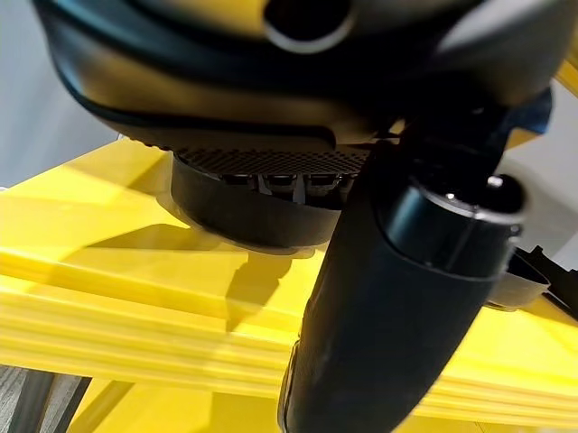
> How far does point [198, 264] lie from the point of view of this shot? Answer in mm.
~139 millimeters
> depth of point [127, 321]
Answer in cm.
~11.9 centimeters
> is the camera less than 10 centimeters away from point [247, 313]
No
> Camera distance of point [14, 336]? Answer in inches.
~4.6 inches
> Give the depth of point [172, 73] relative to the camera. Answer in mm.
~49 millimeters
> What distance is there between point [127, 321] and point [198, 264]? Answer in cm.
~3.8 centimeters
